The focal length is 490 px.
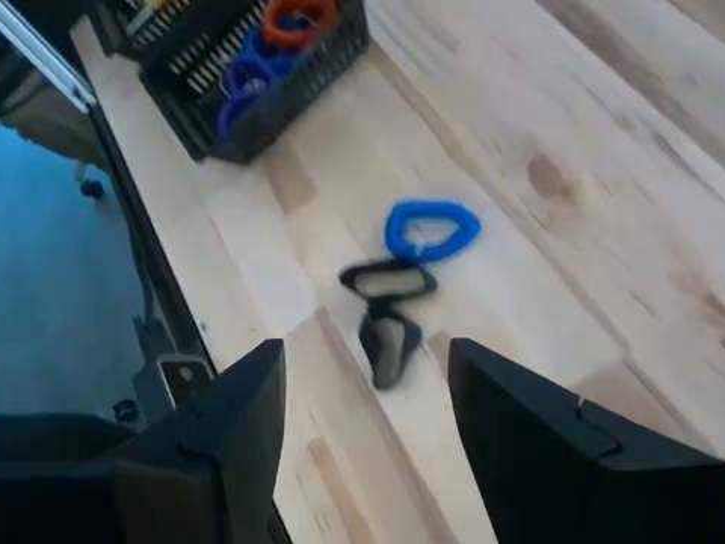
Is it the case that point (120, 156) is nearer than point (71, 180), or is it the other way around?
point (120, 156)

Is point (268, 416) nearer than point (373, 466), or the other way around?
point (268, 416)

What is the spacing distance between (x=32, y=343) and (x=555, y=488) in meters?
1.986

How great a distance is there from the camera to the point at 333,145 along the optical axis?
34.8 centimetres

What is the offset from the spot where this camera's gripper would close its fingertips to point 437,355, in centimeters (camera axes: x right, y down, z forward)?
(4.1, 3.1, 18.3)

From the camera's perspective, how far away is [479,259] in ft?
0.967

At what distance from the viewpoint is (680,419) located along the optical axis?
0.802 feet

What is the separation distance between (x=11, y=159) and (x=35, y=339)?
2.644 ft

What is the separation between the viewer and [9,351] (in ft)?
5.514

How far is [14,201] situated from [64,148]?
87.9 cm

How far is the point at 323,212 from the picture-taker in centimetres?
34.1

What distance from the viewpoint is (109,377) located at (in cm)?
147.1

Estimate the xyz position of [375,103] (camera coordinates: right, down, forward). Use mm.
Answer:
(8, -118, 343)

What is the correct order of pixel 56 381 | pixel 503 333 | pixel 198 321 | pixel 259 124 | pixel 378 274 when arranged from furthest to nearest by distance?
pixel 56 381
pixel 198 321
pixel 259 124
pixel 378 274
pixel 503 333

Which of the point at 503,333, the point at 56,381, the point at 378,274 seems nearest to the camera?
the point at 503,333

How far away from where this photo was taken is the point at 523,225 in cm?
29.0

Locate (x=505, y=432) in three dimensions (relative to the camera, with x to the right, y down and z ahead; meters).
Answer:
(0.023, 0.026, 0.081)

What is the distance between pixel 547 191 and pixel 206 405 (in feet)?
0.858

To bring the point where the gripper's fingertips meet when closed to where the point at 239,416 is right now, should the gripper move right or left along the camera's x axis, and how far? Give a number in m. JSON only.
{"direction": "left", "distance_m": 0.020}

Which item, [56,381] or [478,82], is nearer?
[478,82]

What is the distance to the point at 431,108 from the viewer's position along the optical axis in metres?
0.326

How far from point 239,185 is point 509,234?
20.3 cm

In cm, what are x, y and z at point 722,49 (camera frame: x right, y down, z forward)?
(19.0, -11.8, 27.0)

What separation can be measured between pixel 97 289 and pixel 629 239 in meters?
1.653

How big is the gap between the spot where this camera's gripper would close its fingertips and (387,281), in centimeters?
19.4

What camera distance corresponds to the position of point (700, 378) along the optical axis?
9.63 inches

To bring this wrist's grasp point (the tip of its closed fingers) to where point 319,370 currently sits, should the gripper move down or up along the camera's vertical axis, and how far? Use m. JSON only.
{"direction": "down", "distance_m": 0.046}
